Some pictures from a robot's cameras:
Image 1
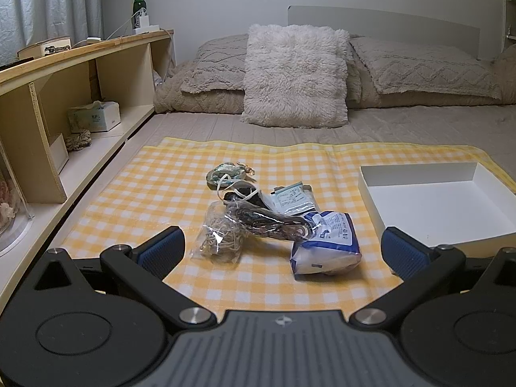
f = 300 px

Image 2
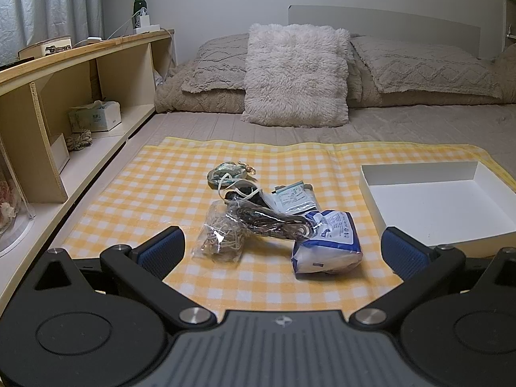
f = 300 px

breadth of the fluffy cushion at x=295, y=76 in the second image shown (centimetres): 35.2
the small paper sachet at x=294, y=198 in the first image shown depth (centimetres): 56.3
